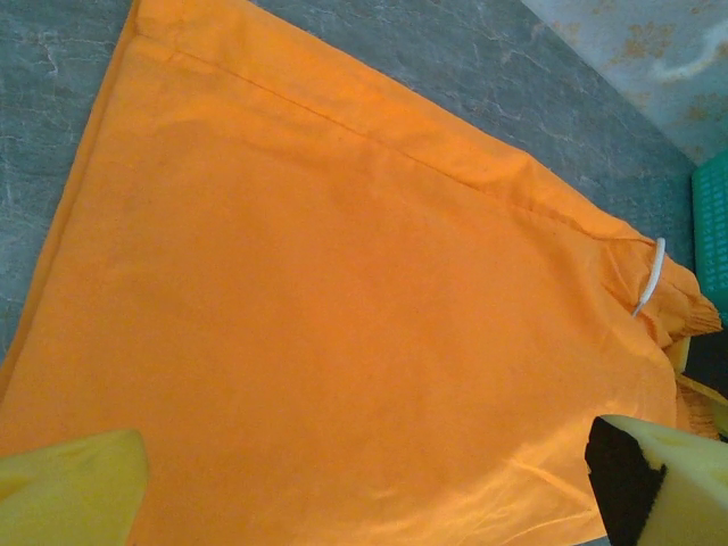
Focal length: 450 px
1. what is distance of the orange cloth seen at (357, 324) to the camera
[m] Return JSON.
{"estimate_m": 0.255}
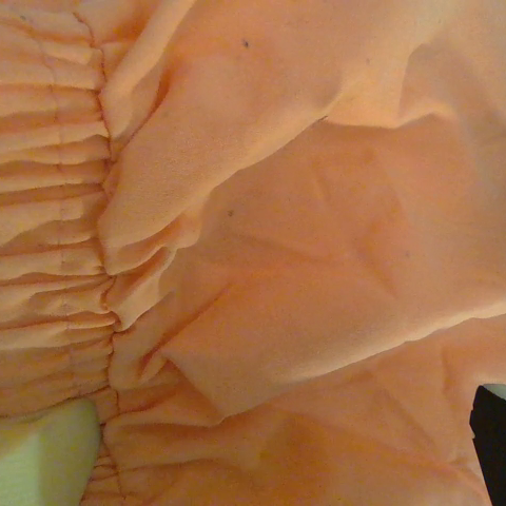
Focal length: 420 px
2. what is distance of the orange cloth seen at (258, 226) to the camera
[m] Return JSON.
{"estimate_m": 0.106}
